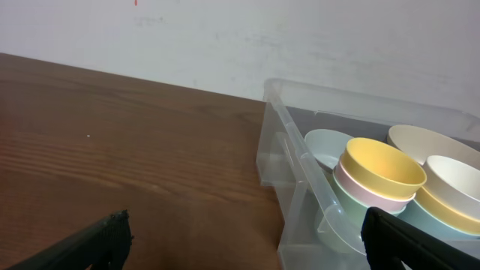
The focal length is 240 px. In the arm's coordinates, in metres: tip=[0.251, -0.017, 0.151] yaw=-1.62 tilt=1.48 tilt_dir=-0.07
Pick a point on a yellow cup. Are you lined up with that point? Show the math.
Yellow cup: at (382, 166)
Spot straight below the gripper: below the image
Gap right in the image ≈ 0.157 m
Gap up in the image ≈ 0.131 m
Image right, in the arm's axes = (cos(yaw), sin(yaw)) = (cos(-1.62), sin(-1.62)) = (-0.049, -0.999)
Image up, in the arm's axes = (-sin(yaw), cos(yaw)) = (0.999, -0.049)
Move = gap right · image right + gap up · image up = 0.157 · (-0.049, -0.999) + 0.131 · (0.999, -0.049) = (0.123, -0.163) m
Target = tip + move = (0.251, -0.017) + (0.123, -0.163) = (0.374, -0.180) m
Length of the move = √(0.123² + (-0.163)²) = 0.204 m
Lined up (within 0.02 m)? 0.204 ≥ 0.02, so no
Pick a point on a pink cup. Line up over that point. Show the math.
Pink cup: at (368, 196)
Spot straight below the gripper: below the image
Gap right in the image ≈ 0.132 m
Gap up in the image ≈ 0.097 m
Image right, in the arm's axes = (cos(yaw), sin(yaw)) = (cos(-1.62), sin(-1.62)) = (-0.049, -0.999)
Image up, in the arm's axes = (-sin(yaw), cos(yaw)) = (0.999, -0.049)
Move = gap right · image right + gap up · image up = 0.132 · (-0.049, -0.999) + 0.097 · (0.999, -0.049) = (0.090, -0.137) m
Target = tip + move = (0.251, -0.017) + (0.090, -0.137) = (0.341, -0.154) m
Length of the move = √(0.090² + (-0.137)²) = 0.164 m
Lined up before moving (within 0.02 m)? 0.164 ≥ 0.02, so no
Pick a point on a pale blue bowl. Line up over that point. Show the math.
Pale blue bowl: at (325, 144)
Spot straight below the gripper: below the image
Gap right in the image ≈ 0.164 m
Gap up in the image ≈ 0.267 m
Image right, in the arm's axes = (cos(yaw), sin(yaw)) = (cos(-1.62), sin(-1.62)) = (-0.049, -0.999)
Image up, in the arm's axes = (-sin(yaw), cos(yaw)) = (0.999, -0.049)
Move = gap right · image right + gap up · image up = 0.164 · (-0.049, -0.999) + 0.267 · (0.999, -0.049) = (0.259, -0.177) m
Target = tip + move = (0.251, -0.017) + (0.259, -0.177) = (0.510, -0.194) m
Length of the move = √(0.259² + (-0.177)²) = 0.314 m
Lined up before moving (within 0.02 m)? 0.314 ≥ 0.02, so no
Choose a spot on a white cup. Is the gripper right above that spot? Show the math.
White cup: at (454, 176)
Spot straight below the gripper: below the image
Gap right in the image ≈ 0.237 m
Gap up in the image ≈ 0.131 m
Image right, in the arm's axes = (cos(yaw), sin(yaw)) = (cos(-1.62), sin(-1.62)) = (-0.049, -0.999)
Image up, in the arm's axes = (-sin(yaw), cos(yaw)) = (0.999, -0.049)
Move = gap right · image right + gap up · image up = 0.237 · (-0.049, -0.999) + 0.131 · (0.999, -0.049) = (0.119, -0.243) m
Target = tip + move = (0.251, -0.017) + (0.119, -0.243) = (0.370, -0.260) m
Length of the move = √(0.119² + (-0.243)²) = 0.271 m
Lined up (within 0.02 m)? 0.271 ≥ 0.02, so no
